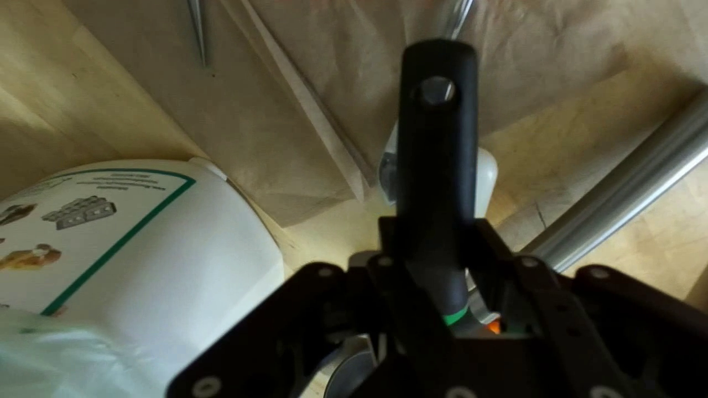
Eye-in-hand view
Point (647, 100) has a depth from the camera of 17.5cm.
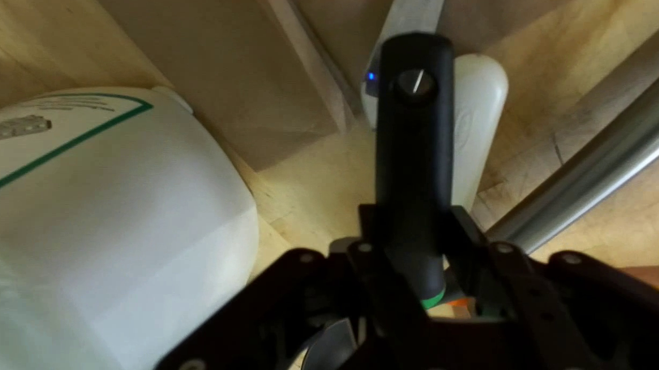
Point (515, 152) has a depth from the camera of 18.5cm.
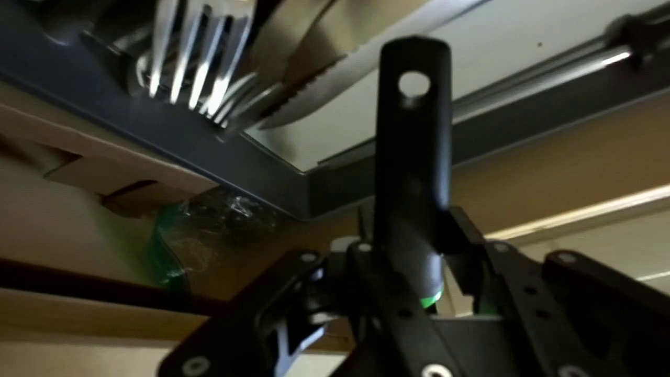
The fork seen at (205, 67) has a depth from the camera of 19.8cm.
